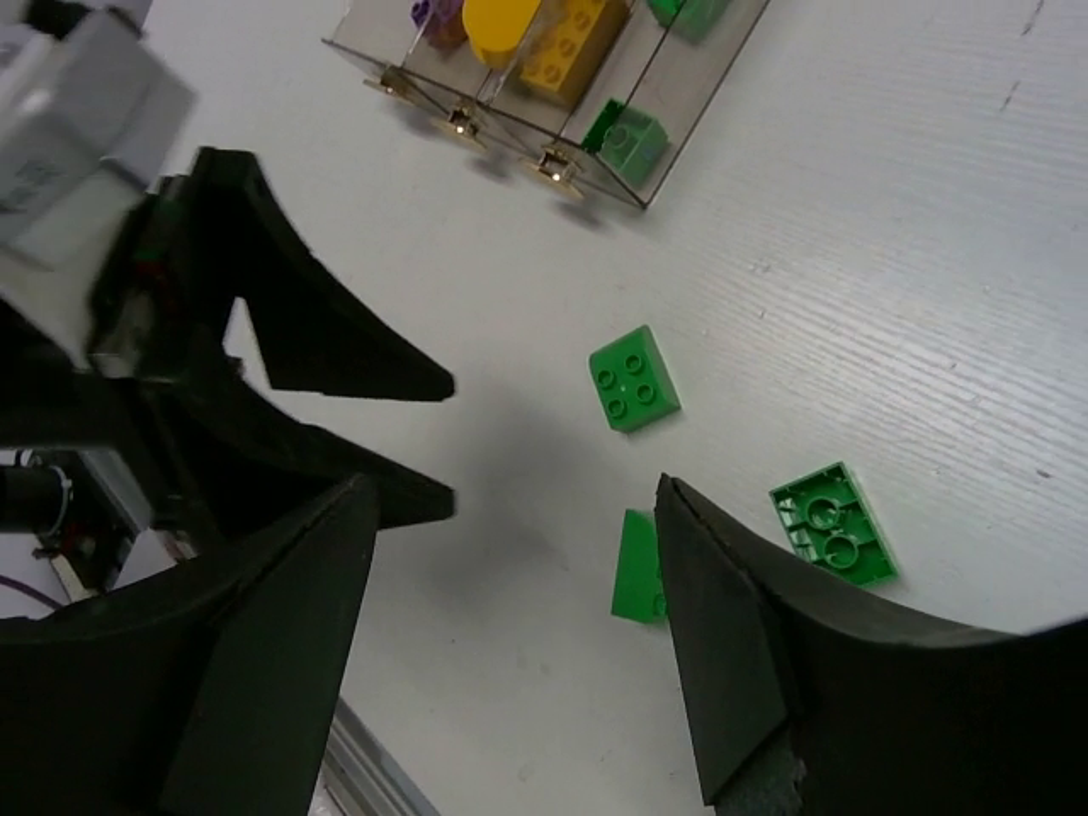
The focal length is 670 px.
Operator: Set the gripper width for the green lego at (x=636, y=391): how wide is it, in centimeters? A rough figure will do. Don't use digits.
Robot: three centimetres
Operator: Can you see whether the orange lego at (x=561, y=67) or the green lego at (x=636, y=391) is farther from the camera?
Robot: the orange lego
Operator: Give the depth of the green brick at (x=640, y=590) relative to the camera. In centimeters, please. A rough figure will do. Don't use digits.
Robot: twenty-nine centimetres
